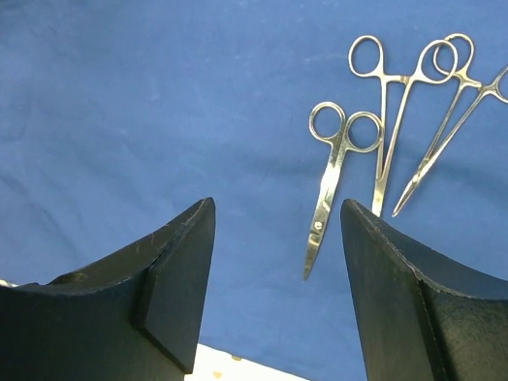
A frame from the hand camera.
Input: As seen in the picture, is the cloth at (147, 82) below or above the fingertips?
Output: above
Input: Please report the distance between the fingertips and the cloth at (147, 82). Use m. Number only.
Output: 0.221
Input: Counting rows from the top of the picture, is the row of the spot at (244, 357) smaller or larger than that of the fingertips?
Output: larger
